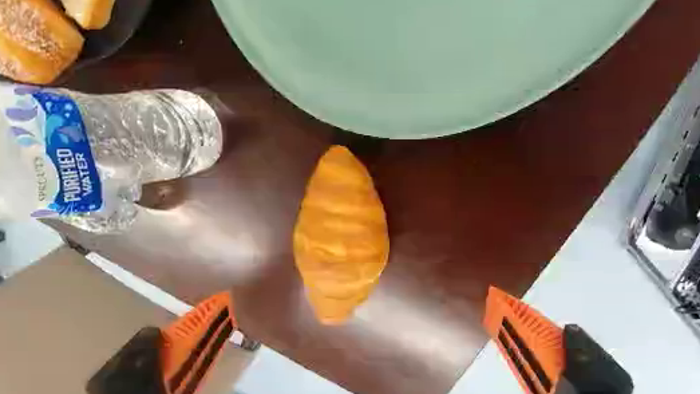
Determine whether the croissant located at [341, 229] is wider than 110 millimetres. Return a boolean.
False
